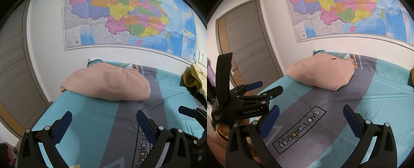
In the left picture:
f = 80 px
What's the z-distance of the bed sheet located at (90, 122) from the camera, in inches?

7.4 inches.

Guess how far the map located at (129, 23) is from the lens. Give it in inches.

11.6 inches.

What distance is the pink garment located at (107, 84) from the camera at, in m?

0.245 meters.

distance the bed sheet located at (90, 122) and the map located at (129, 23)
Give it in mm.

466 millimeters.

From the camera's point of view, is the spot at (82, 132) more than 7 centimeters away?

Yes.

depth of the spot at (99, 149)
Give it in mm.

129 millimeters.

